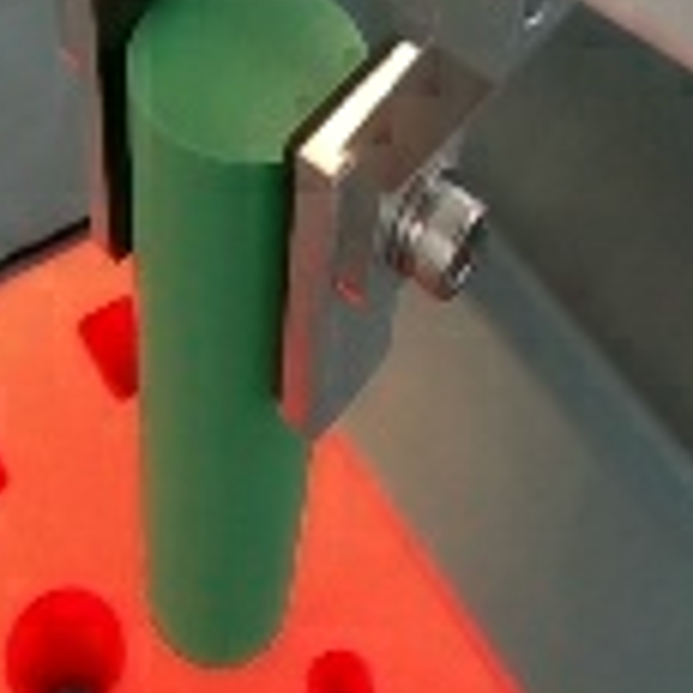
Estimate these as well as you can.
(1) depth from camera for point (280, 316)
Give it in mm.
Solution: 133
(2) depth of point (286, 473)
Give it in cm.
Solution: 16
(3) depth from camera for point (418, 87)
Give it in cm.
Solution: 12
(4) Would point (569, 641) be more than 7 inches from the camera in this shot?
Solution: yes
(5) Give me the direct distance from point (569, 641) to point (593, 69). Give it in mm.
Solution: 183
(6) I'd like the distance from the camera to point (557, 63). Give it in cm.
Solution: 45
